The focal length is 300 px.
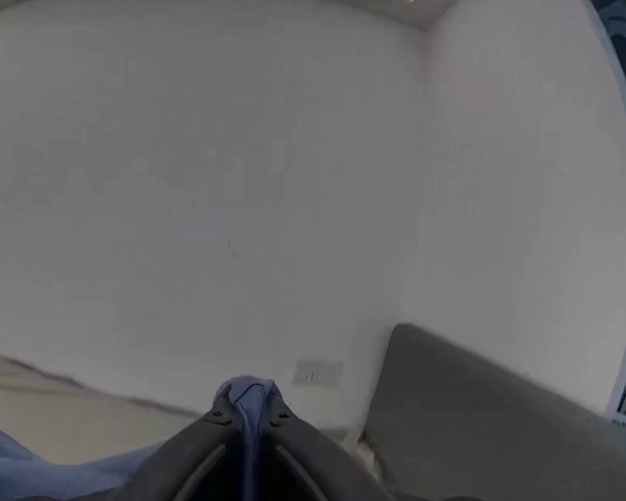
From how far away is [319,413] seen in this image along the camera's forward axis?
3.526ft

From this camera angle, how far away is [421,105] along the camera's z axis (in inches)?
46.30

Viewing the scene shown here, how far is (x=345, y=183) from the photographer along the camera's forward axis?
1087 mm

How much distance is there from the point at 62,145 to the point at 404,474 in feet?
5.460

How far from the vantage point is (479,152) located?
34.42 inches

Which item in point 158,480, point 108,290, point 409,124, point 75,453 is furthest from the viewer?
point 409,124

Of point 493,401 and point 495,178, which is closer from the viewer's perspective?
point 493,401

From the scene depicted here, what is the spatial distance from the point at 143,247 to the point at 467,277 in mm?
1057

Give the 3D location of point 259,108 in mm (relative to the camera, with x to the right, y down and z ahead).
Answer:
(-174, -519, 1017)

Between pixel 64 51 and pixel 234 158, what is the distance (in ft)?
3.205

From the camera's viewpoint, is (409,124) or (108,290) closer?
(108,290)

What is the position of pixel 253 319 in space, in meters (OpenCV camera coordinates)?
(-0.203, 0.238, 1.012)

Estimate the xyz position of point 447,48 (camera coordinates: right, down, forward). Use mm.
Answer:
(616, -857, 1051)

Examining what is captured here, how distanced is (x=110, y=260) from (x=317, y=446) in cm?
108.2

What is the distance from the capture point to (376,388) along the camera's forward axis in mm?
1082

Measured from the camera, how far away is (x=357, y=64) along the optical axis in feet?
3.641

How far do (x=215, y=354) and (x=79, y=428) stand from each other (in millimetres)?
544

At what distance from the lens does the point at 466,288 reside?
33.35 inches

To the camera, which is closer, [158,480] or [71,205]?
[158,480]

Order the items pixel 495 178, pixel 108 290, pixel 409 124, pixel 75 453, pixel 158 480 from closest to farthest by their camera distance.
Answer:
pixel 158 480, pixel 75 453, pixel 495 178, pixel 108 290, pixel 409 124

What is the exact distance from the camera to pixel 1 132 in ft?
2.452

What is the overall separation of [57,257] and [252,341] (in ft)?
2.648

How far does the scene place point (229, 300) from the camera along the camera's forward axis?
0.992 m
